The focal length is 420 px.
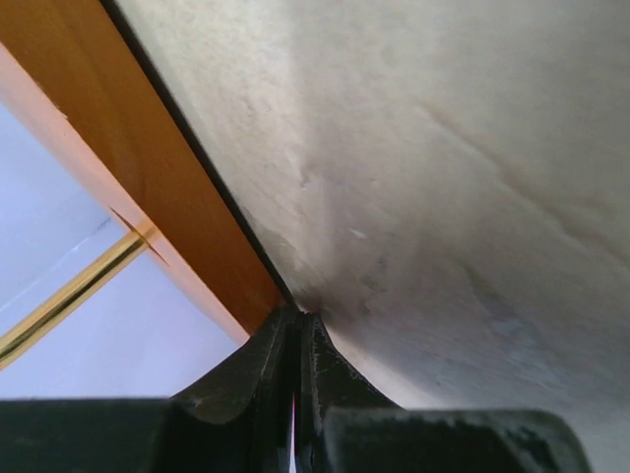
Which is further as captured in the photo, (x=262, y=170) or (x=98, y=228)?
(x=98, y=228)

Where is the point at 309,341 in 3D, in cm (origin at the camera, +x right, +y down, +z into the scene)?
(-0.1, 2.7, 10.8)

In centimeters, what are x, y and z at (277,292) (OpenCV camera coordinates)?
(-1.3, 1.9, 14.1)

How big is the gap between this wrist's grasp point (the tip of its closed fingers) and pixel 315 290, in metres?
0.029

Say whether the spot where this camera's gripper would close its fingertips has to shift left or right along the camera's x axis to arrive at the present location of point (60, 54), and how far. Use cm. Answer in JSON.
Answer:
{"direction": "left", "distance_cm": 4.0}

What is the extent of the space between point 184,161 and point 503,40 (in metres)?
0.082

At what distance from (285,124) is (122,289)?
18.84 inches

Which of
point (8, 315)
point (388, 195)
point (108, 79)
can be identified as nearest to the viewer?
point (388, 195)

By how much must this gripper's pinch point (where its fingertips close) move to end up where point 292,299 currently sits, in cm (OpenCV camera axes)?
(-0.2, -0.3, 0.3)

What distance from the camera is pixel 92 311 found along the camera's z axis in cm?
47.6

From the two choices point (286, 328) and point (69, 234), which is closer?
point (286, 328)

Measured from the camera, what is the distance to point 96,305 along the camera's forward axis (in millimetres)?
478

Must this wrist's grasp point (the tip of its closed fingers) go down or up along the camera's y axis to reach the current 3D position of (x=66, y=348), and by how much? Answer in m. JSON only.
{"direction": "down", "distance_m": 0.096}

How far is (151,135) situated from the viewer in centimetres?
9.3

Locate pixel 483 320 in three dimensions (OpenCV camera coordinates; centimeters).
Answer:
(2.6, 1.3, 6.4)

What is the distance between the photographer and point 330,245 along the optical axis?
0.089 meters

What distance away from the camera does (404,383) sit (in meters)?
0.130

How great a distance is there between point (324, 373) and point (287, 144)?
47mm

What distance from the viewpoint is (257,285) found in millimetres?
133

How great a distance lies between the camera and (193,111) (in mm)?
89

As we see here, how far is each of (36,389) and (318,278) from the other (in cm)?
46.6

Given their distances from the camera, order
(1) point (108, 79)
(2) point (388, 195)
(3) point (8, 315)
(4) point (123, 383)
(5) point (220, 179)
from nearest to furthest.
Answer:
(2) point (388, 195)
(1) point (108, 79)
(5) point (220, 179)
(4) point (123, 383)
(3) point (8, 315)

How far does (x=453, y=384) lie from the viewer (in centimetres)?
9.7

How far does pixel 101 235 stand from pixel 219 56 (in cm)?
53.7

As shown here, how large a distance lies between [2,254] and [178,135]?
0.499 metres

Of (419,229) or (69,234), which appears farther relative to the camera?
(69,234)

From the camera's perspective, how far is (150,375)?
43.1 centimetres
